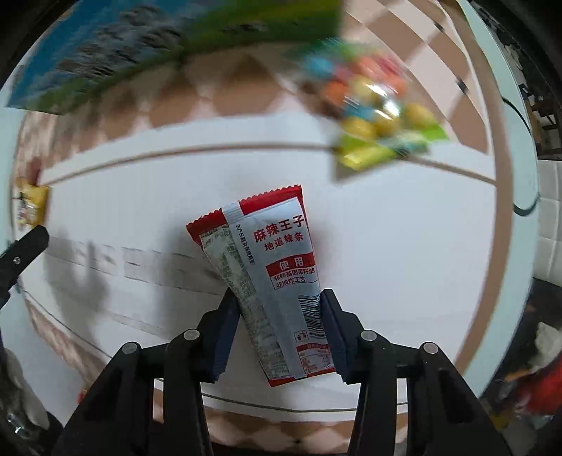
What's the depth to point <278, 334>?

11 cm.

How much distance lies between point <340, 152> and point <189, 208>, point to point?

12 cm.

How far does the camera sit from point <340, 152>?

14 cm.

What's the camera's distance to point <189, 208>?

16 cm.

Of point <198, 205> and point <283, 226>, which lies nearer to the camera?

Point <283, 226>.

